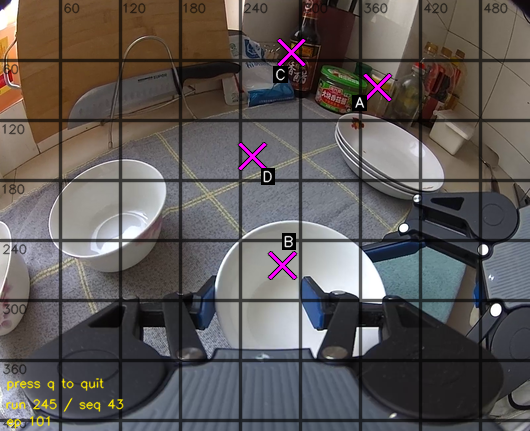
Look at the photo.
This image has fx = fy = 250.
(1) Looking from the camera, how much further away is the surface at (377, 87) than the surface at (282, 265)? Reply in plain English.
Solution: 26.6 cm farther.
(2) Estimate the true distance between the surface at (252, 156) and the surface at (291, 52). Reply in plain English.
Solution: roughly 29.6 cm
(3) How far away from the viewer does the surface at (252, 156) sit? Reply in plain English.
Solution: Approximately 32.0 cm.
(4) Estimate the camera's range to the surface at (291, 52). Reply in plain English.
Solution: Close to 42.6 cm.
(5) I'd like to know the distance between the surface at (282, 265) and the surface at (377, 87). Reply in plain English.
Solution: 48.7 cm
